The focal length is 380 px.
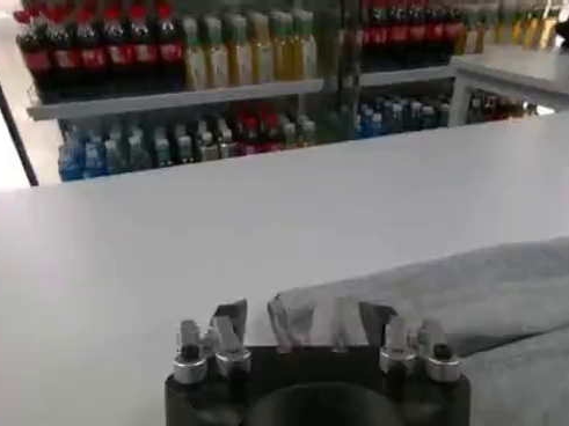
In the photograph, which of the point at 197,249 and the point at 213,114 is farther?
the point at 213,114

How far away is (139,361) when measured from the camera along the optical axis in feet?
0.79

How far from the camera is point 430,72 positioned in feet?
4.53

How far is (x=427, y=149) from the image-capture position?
537 millimetres

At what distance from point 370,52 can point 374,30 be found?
0.231 ft

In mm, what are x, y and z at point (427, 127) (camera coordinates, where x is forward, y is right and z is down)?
(1501, 558, -332)

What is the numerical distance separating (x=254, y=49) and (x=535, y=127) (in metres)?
0.86

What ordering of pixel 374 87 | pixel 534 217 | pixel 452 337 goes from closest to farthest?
pixel 452 337 → pixel 534 217 → pixel 374 87

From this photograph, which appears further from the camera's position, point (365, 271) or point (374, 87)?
point (374, 87)

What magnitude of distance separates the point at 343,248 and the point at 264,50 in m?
1.02

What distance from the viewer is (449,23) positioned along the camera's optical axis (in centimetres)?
134.0

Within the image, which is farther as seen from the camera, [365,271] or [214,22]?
[214,22]

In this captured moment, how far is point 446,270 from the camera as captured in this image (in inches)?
12.14

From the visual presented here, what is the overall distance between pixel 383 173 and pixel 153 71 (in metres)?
0.93

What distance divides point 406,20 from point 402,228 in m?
1.19

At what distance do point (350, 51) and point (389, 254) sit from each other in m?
0.98

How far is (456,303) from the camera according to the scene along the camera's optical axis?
0.28 metres

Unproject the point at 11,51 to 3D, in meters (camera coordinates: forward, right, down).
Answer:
(1.500, -1.081, -0.638)

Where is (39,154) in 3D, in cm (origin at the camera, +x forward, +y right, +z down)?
(169.8, -109.6, -26.2)

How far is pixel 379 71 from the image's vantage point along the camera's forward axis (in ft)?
4.31

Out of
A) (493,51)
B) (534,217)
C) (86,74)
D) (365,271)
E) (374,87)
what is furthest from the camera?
(374,87)

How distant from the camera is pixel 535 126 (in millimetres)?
612

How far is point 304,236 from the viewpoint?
1.174 ft
